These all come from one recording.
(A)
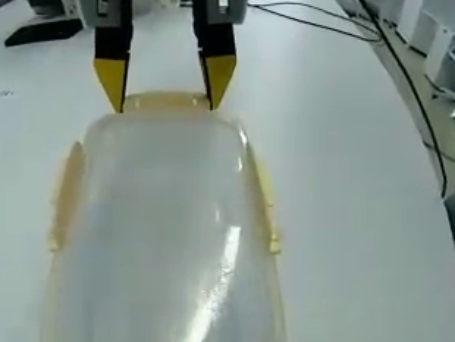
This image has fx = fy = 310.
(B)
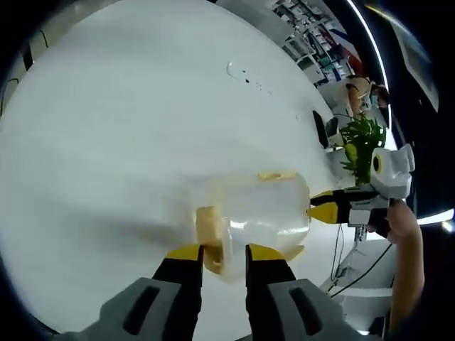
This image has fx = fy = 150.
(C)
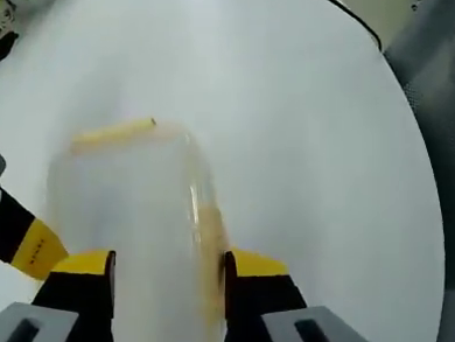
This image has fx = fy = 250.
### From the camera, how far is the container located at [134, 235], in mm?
The camera is 194 millimeters from the container located at [134, 235].

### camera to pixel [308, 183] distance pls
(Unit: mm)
Estimated at 196 millimeters.

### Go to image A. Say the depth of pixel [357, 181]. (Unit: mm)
Somewhere near 307 millimeters.

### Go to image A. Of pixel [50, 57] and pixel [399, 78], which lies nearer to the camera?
It looks like pixel [50, 57] is nearer.

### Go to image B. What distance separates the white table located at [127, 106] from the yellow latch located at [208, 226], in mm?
roughly 174 millimeters

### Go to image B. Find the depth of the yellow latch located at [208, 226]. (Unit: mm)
Close to 113 millimeters.

